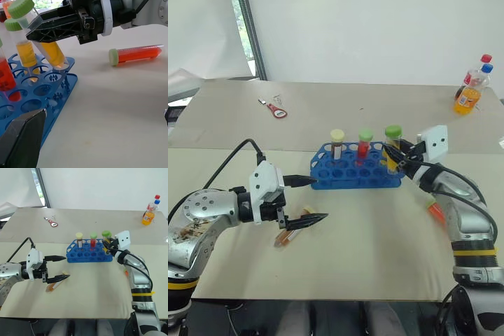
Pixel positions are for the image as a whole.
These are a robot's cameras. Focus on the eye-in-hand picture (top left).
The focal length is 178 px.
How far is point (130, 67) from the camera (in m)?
0.364
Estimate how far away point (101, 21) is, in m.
0.224
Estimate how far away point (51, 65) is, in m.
0.301
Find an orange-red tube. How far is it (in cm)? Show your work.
Position in the image: (136, 54)
Endpoints: (109, 57), (160, 53)
Size in the image = sqrt((160 - 109)^2 + (57 - 53)^2) = 51 px
Physical size: about 10.9 cm
Distance from the camera = focal length * physical size / size in the image = 178 * 10.9 / 51 = 38.0 cm
